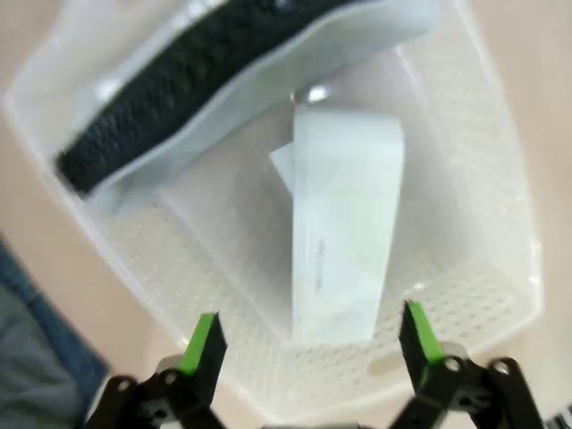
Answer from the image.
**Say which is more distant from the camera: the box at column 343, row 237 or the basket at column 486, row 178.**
The basket.

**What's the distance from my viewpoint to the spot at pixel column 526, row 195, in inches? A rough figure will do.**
8 in.

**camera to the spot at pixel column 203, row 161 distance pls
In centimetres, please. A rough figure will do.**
22 cm.

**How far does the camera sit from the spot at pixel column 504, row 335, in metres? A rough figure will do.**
0.18 m.

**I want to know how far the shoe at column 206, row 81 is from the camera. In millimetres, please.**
102 mm.

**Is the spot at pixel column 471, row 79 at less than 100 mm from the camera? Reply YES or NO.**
NO.

